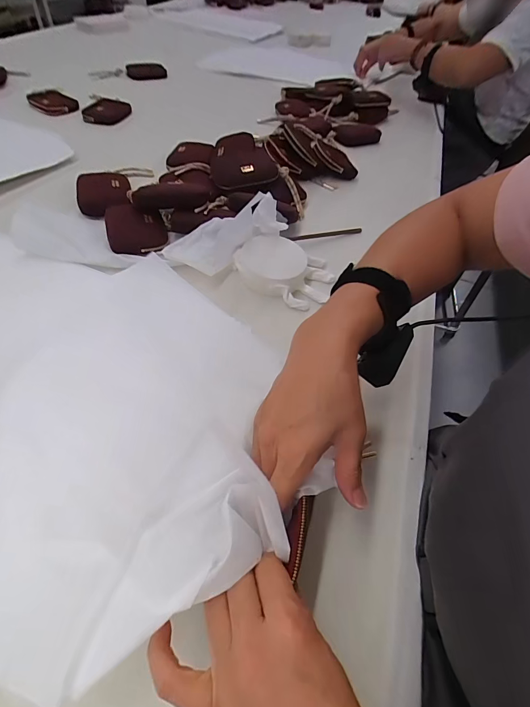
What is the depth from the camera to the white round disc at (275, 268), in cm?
49.0
